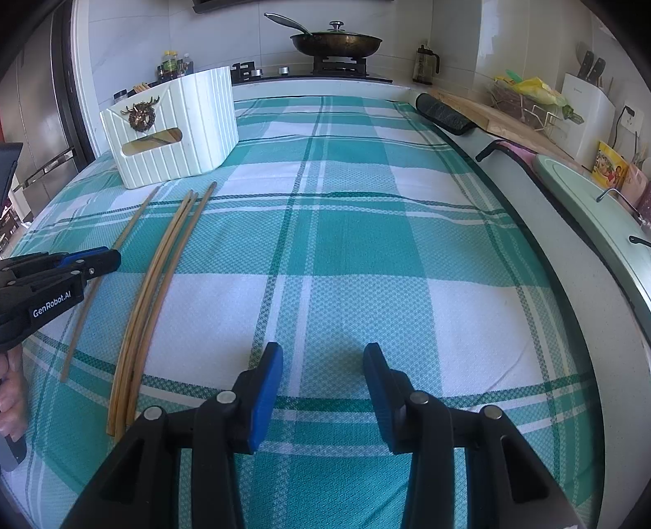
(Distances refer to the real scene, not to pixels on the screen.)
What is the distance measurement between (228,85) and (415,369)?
0.366 metres

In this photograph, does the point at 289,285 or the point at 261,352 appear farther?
the point at 289,285

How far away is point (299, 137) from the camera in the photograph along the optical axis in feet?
1.090

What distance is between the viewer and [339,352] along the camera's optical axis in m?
0.123

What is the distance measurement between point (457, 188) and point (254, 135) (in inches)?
11.79

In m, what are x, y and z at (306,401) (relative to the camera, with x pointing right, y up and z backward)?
(-0.009, -0.063, -0.105)

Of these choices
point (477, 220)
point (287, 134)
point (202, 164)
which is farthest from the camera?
point (287, 134)

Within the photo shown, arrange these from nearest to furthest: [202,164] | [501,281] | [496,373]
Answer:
1. [496,373]
2. [501,281]
3. [202,164]

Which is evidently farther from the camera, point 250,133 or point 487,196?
point 250,133

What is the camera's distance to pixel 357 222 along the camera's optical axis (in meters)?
0.194

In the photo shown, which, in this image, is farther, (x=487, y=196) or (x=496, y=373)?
(x=487, y=196)

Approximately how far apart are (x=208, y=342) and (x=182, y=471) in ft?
0.239

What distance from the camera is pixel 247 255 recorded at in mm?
169

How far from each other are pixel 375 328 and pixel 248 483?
0.102 meters

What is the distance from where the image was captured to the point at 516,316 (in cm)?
13.2

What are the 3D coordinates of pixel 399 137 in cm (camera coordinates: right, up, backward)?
(11.5, 20.1, -35.0)

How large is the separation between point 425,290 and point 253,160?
24.4 centimetres

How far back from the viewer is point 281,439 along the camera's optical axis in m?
0.091

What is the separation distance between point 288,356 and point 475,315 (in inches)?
4.50

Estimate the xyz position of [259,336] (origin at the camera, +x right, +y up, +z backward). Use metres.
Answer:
(-0.035, -0.038, -0.128)

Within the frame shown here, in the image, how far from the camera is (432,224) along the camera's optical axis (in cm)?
19.4

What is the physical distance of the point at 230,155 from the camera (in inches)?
11.59

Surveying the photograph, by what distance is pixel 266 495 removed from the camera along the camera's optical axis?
72mm
